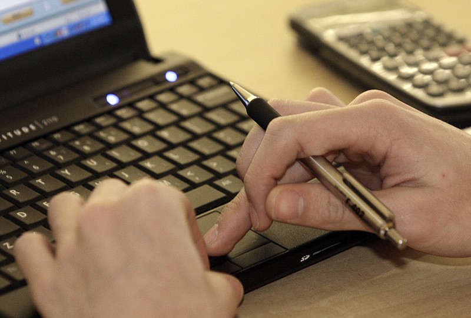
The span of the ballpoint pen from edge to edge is 10 mm.
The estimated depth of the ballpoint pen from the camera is 489 mm.
